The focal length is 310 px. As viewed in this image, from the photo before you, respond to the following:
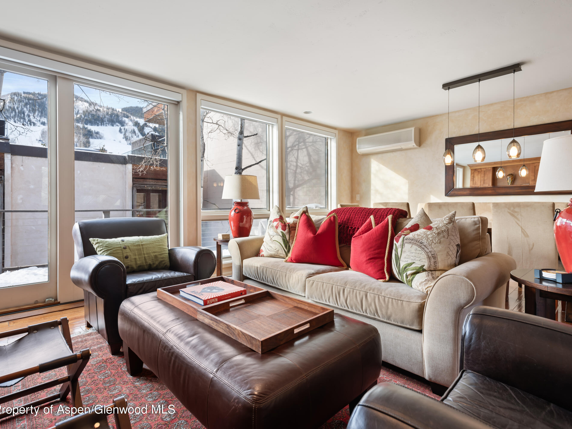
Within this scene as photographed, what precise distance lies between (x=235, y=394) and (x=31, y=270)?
292cm

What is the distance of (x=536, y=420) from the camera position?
844mm

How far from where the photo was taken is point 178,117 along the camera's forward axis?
3.76 m

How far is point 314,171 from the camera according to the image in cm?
564

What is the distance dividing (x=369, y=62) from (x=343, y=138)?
278 centimetres

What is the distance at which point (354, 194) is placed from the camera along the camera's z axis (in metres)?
6.08

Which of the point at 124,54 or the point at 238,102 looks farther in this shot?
the point at 238,102

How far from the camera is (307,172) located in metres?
5.52

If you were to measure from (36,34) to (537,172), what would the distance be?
5.57 meters

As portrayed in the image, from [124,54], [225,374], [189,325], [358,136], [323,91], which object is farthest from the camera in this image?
[358,136]

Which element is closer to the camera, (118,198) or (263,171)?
(118,198)

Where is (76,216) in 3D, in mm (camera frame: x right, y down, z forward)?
(-2115, 19, 3066)

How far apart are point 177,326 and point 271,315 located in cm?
41

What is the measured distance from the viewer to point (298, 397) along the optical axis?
0.95m

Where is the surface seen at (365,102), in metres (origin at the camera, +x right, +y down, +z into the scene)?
(1.10, -1.54, 4.34)

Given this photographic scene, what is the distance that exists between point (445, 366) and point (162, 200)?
3.25 m

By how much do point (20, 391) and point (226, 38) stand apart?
2.69m

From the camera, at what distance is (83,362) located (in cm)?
119

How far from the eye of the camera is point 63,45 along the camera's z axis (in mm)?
2696

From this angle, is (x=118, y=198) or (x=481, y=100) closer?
(x=118, y=198)

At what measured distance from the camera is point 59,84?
2.87 metres

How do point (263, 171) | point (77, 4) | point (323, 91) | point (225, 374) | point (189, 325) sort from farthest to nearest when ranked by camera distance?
1. point (263, 171)
2. point (323, 91)
3. point (77, 4)
4. point (189, 325)
5. point (225, 374)

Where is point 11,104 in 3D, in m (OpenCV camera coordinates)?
(-2.48, -0.99, 2.73)
